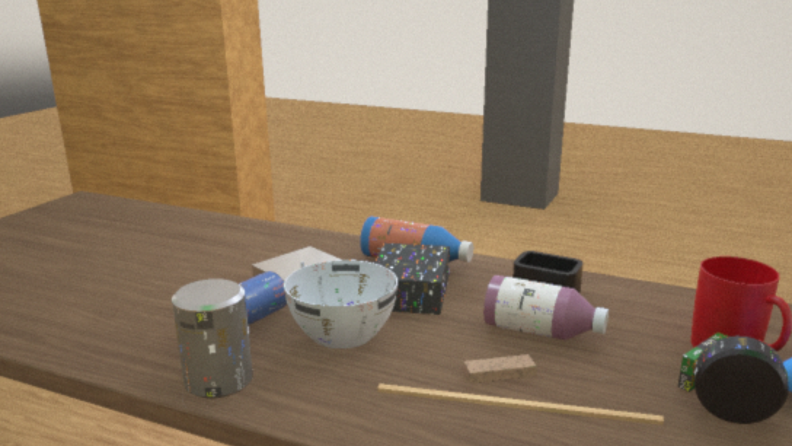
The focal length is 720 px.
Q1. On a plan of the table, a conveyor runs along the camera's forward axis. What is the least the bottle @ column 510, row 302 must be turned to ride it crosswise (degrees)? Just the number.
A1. 26

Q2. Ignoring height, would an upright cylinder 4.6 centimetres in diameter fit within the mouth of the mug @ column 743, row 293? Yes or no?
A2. Yes.

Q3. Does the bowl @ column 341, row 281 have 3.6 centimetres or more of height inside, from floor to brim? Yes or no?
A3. Yes.

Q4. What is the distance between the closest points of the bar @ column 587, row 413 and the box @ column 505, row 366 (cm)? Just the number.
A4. 2.8

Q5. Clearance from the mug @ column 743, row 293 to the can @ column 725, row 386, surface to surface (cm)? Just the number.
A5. 8.5

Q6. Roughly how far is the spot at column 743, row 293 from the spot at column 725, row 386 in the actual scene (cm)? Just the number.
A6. 13.8

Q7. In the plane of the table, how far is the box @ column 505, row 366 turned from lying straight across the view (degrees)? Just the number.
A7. 10

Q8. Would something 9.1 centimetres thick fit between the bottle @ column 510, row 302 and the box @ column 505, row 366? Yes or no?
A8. No.

